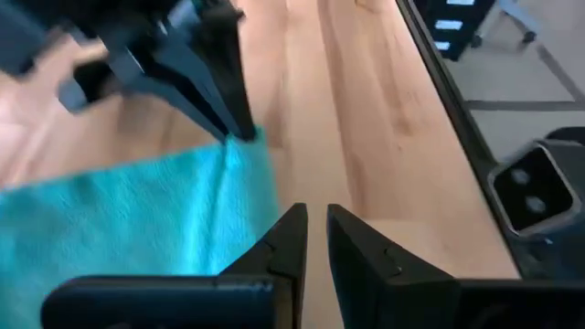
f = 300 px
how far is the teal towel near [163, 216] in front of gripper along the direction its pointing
62 millimetres

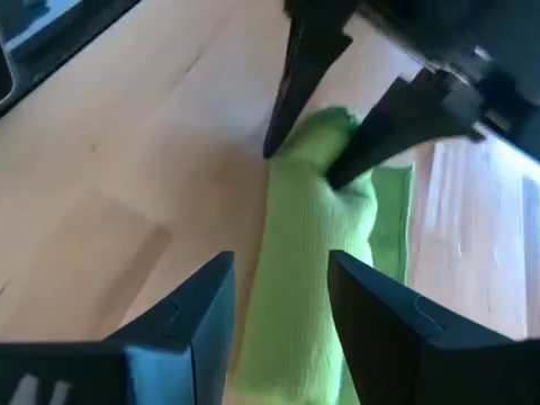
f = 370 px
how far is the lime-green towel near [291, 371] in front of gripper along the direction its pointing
18 millimetres

